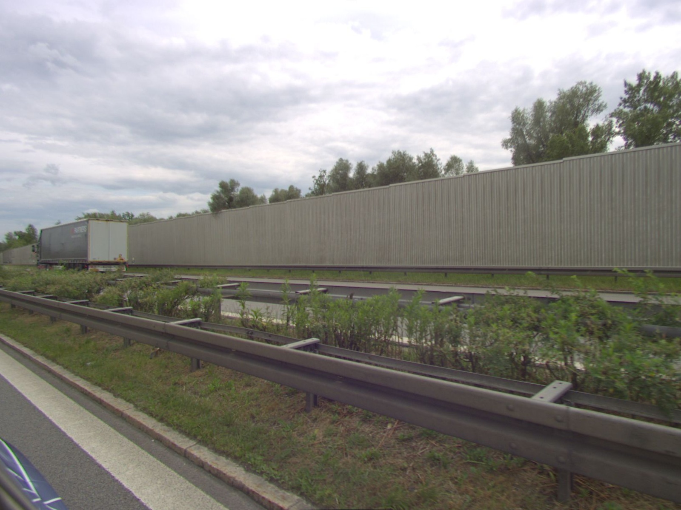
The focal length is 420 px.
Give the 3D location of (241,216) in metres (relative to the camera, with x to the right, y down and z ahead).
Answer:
(-6.83, -2.58, 29.82)

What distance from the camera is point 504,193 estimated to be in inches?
665

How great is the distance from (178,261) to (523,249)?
2935 cm

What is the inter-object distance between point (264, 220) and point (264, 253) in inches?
83.2

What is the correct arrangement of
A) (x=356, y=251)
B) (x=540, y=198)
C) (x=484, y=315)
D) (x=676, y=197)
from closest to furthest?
(x=484, y=315)
(x=676, y=197)
(x=540, y=198)
(x=356, y=251)

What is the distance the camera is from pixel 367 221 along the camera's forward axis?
860 inches

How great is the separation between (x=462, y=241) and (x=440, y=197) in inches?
86.8

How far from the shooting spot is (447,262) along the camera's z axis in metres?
18.7

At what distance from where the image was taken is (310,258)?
25048 mm

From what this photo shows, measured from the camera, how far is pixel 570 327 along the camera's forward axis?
281cm

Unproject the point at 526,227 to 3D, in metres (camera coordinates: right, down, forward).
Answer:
(7.26, -1.04, 16.32)

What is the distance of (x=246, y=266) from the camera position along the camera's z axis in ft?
97.0

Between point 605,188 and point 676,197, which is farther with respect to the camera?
point 605,188

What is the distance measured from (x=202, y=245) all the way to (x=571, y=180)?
26.9m

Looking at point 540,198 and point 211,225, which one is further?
point 211,225

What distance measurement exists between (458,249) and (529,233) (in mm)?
3110

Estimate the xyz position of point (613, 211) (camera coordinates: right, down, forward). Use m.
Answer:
(9.38, -1.45, 14.30)

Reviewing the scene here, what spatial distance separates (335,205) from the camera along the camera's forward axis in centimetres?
2343

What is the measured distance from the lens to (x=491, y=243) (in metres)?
17.3

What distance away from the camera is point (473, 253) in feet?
58.7

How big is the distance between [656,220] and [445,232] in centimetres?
769

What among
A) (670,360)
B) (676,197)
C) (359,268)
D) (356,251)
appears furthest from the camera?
(356,251)

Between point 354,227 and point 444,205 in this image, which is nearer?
point 444,205
